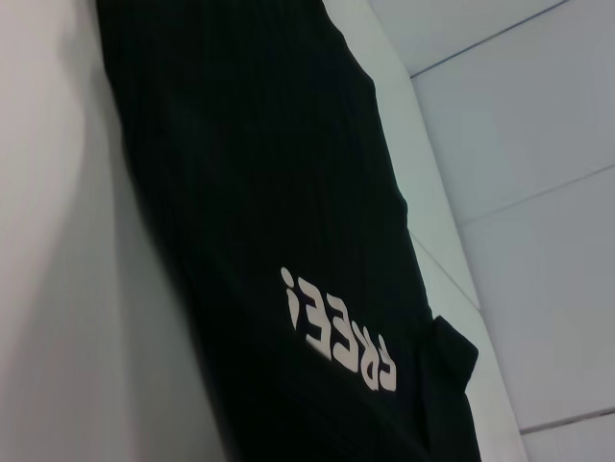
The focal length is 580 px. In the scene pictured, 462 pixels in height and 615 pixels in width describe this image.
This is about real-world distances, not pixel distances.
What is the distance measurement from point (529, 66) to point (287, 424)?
3.527 ft

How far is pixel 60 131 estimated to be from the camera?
0.777 ft

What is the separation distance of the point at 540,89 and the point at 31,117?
1.10 metres

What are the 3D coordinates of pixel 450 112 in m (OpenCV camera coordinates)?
(0.315, -0.260, 1.241)

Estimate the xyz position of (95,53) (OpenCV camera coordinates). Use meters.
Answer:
(-0.097, -0.086, 0.278)

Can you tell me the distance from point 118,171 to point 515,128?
103.3 centimetres

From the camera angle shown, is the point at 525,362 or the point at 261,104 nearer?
the point at 261,104

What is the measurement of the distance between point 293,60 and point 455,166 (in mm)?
722

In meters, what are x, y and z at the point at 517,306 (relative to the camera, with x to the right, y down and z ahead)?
(0.375, 0.124, 1.023)

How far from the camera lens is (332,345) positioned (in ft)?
1.29

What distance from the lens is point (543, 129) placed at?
111.7 centimetres

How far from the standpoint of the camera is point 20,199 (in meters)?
0.21

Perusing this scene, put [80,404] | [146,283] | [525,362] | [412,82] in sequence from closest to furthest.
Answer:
[80,404] → [146,283] → [525,362] → [412,82]

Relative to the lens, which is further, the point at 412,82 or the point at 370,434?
the point at 412,82

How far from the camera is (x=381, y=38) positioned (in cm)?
112.9

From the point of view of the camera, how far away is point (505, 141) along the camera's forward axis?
1.15m

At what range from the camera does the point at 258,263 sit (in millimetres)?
336

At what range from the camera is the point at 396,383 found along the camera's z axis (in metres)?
0.48

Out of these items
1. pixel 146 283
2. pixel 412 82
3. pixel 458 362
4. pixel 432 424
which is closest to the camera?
pixel 146 283

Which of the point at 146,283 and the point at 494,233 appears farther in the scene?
the point at 494,233

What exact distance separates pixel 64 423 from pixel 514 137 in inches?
43.31

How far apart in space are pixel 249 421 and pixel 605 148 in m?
0.98

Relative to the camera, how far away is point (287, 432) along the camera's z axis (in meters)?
0.30
